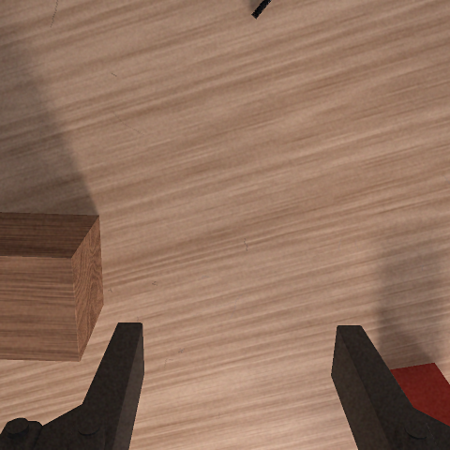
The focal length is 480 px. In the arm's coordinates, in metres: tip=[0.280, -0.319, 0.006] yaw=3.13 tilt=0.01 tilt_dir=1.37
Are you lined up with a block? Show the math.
Block: at (28, 286)
Going straight down, the gripper lands at: (229, 239)
Offset right in the picture ≈ -0.080 m
Offset up in the picture ≈ -0.001 m
Picture right, in the arm's axes = (cos(yaw), sin(yaw)) = (cos(3.13), sin(3.13)) = (-1.000, 0.012)
Picture up, in the arm's axes = (-sin(yaw), cos(yaw)) = (-0.012, -1.000)
Move = offset right * picture right + offset up * picture up = -0.080 * (-1.000, 0.012) + (-0.001) * (-0.012, -1.000) = (0.080, 0.000) m
Goal = tip + move = (0.280, -0.319) + (0.080, 0.000) = (0.360, -0.319) m
Distance to move = sqrt(0.080^2 + 0.000^2) = 0.080 m
Lined up (within 0.02 m)? 0.080 >= 0.02, so no
